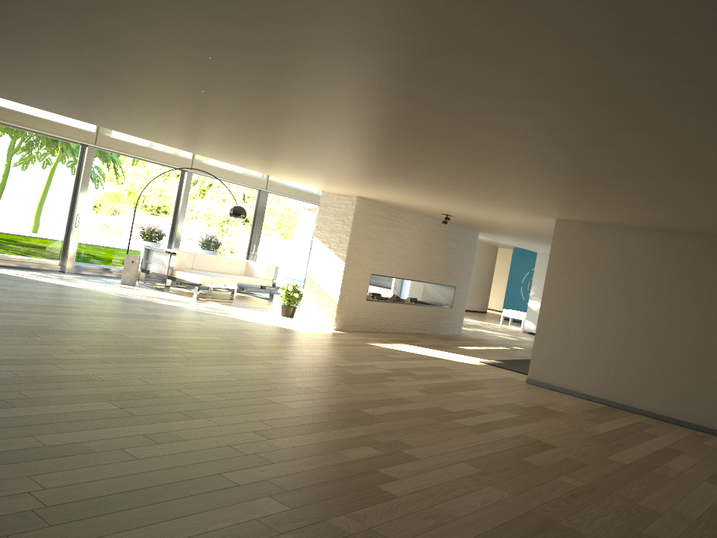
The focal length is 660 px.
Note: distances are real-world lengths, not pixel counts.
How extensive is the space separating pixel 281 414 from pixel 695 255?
4.76 meters

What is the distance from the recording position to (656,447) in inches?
214

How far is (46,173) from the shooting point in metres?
10.3

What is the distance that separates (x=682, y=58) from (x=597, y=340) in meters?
5.56

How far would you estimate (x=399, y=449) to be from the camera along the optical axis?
4.05 metres

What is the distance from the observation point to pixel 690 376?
670cm

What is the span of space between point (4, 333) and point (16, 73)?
2.04 m

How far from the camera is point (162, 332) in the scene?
22.0 ft

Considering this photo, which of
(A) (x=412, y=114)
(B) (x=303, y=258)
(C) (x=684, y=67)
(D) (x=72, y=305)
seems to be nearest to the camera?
(C) (x=684, y=67)

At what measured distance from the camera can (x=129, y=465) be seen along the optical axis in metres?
3.01

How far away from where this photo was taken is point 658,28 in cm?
198

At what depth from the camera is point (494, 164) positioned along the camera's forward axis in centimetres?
486

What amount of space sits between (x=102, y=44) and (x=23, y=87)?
2306mm

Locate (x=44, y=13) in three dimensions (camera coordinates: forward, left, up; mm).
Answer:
(3048, 1449, 1177)

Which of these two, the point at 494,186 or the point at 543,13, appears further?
the point at 494,186

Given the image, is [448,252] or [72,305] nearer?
[72,305]

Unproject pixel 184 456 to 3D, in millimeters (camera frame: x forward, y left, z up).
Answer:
(3262, 851, -912)

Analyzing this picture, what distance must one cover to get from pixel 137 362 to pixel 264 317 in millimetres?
4365

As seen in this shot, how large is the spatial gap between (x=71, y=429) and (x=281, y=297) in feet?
21.9

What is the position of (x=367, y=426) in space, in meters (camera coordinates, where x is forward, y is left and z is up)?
(4.46, -0.06, -1.05)

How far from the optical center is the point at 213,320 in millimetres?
8313

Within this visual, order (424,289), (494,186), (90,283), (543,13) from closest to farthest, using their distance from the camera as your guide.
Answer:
(543,13)
(494,186)
(90,283)
(424,289)

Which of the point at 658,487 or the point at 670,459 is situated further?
the point at 670,459
